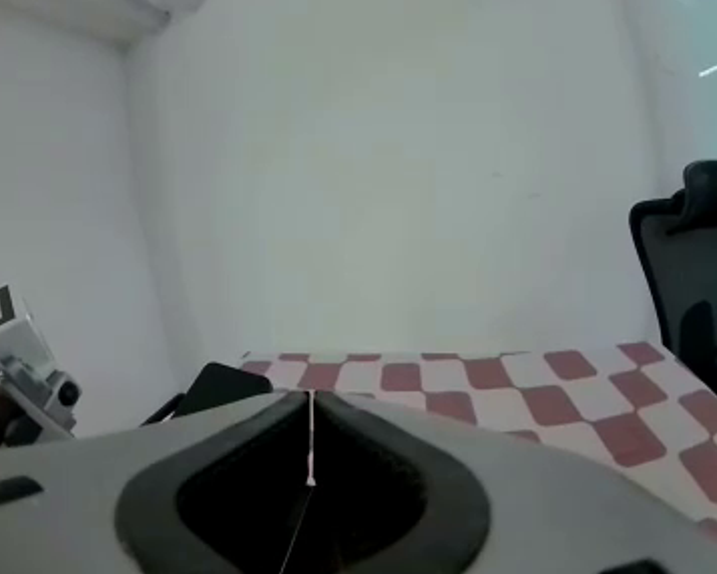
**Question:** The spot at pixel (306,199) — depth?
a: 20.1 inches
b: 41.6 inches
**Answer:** b

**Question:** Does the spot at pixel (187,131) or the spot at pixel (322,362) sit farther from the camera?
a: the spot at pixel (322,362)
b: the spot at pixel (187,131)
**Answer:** b

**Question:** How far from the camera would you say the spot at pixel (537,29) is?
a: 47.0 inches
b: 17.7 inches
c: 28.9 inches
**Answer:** c

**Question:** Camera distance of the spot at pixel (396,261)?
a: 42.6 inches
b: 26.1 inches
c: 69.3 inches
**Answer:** a

